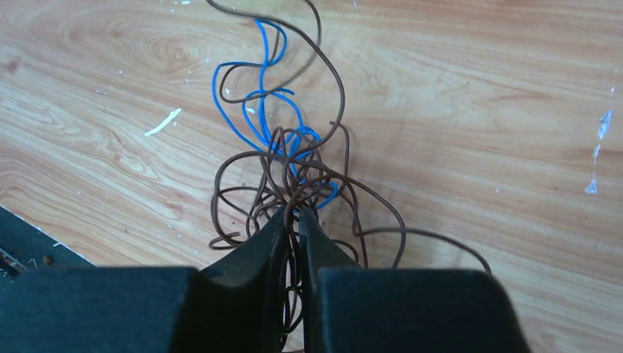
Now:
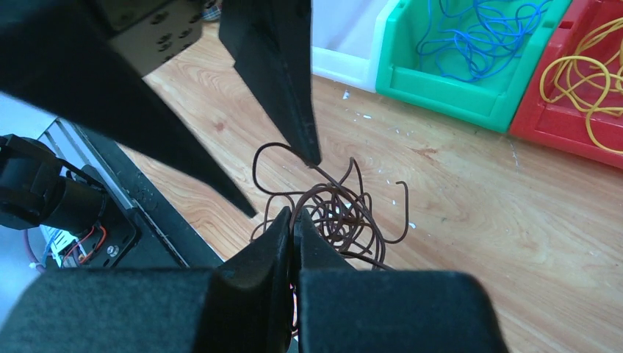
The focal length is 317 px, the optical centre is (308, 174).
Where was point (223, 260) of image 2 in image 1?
[39, 228]
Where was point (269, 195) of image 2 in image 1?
[85, 131]
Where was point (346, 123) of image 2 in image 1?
[163, 17]
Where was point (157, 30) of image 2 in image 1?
out of view
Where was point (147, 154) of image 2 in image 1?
moved
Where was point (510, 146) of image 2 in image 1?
out of view
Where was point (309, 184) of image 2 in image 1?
[129, 101]
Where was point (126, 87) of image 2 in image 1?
moved
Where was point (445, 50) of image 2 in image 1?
out of view
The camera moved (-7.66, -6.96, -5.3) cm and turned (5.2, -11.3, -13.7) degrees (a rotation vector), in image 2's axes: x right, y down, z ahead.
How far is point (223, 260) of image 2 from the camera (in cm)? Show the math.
Match in image 1: (39, 228)
Lens distortion: small
With the camera's turn undone = (39, 228) rotated by (-5.2, 11.3, 13.7) degrees = (122, 198)
Disparity in x = 122 - 223 = -101 px
Pixels from centre = 122 - 308 = -186 px
Depth = (focal length * move right - pixels from centre * move ahead) / disparity = (317 * (-7.66) - (-186) * (-5.3)) / (-101) = (-2428.22 - 985.8) / (-101) = -3414.02 / (-101) = 33.8 cm
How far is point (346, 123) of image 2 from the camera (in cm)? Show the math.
Match in image 1: (163, 17)
Lens distortion: small
With the camera's turn undone = (163, 17) rotated by (-5.2, 11.3, 13.7) degrees = (270, 39)
Disparity in y = 39 - 123 = -84 px
Pixels from centre = 39 - 174 = -135 px
Depth = (focal length * move down - pixels from centre * move ahead) / disparity = (317 * (-6.96) - (-135) * (-5.3)) / (-84) = (-2206.32 - 715.5) / (-84) = -2921.82 / (-84) = 34.8 cm
